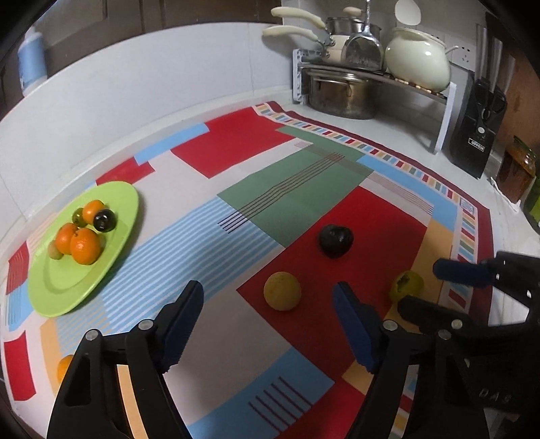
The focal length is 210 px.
1. Let me check the distance from the green fruit at (407, 285) to the yellow fruit at (281, 291).
3.5 inches
2. Wider than 2 inches? I mean the yellow fruit at (281, 291). Return a boolean.
false
3. Looking at the picture, what's the actual width of the dark plum at (336, 240)?
1.1 inches
4. Compare the yellow fruit at (281, 291) with the dark plum at (336, 240): which one is closer to the camera?
the yellow fruit
5. What distance is the steel pot at (341, 91) from the camera at?
14.8 inches
